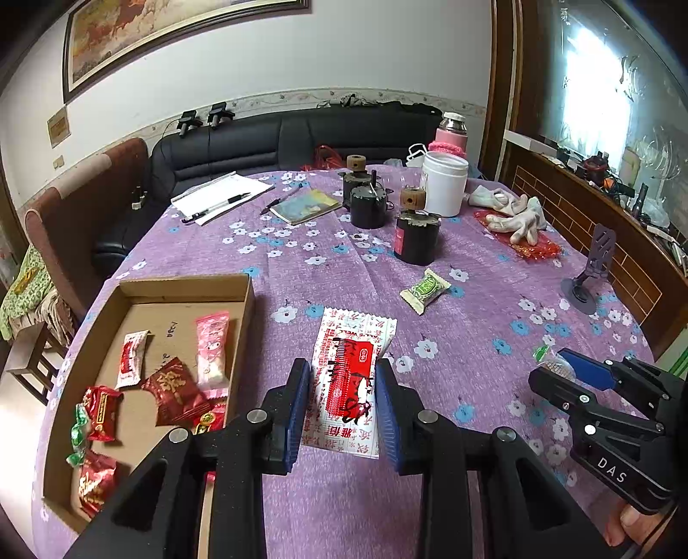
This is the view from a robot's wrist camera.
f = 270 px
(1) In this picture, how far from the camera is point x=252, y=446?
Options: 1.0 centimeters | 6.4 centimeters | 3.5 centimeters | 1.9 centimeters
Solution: 6.4 centimeters
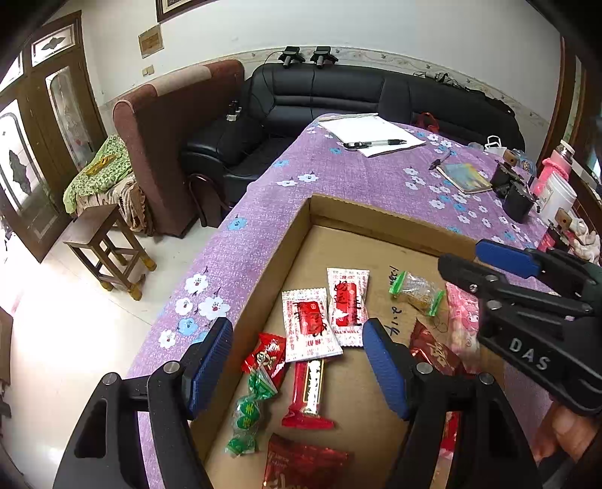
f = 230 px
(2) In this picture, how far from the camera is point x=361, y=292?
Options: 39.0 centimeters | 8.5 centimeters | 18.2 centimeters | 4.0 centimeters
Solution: 18.2 centimeters
